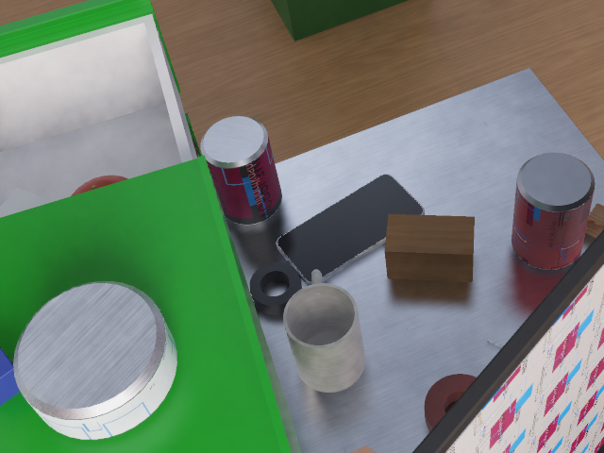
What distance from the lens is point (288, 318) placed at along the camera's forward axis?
0.871 meters

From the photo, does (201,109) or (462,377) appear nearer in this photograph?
(462,377)

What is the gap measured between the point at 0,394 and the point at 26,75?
33.0 centimetres

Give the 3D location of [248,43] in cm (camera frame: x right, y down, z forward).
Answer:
(-13.0, -44.5, 222.3)

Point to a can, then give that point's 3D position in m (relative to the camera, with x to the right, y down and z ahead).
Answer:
(95, 360), at (-0.110, 0.071, 0.488)

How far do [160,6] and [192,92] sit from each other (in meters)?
0.341

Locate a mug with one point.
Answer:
[322, 326]

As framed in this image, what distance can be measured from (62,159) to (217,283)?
1.002ft

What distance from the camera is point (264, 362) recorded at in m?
0.512

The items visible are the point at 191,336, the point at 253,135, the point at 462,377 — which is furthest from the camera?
the point at 253,135

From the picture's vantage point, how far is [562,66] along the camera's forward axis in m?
2.043

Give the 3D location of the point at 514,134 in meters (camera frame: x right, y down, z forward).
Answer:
(0.250, -0.108, 1.074)

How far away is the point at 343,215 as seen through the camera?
3.367 ft

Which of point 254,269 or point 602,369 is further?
point 254,269

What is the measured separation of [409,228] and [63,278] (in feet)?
1.525

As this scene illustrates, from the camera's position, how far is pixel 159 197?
59.5cm

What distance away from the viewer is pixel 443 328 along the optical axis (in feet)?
3.067

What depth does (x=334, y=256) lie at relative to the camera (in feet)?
3.266

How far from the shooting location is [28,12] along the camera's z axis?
2.407 m
